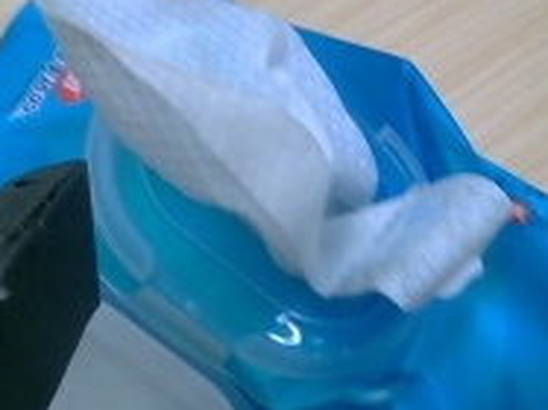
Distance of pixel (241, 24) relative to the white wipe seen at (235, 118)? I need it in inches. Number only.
1.7
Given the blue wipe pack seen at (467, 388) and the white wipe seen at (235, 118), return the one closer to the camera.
white wipe
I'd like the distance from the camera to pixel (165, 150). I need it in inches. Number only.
5.2
